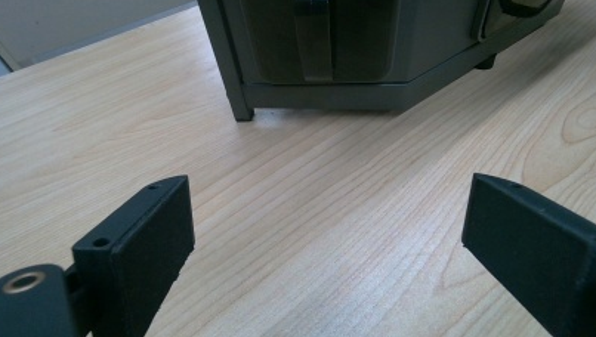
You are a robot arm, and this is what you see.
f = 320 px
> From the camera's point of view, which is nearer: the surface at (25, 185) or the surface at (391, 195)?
the surface at (391, 195)
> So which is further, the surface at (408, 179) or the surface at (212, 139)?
the surface at (212, 139)
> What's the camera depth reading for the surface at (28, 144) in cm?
roughly 20.0 centimeters
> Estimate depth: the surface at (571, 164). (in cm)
roughly 13.4 centimeters
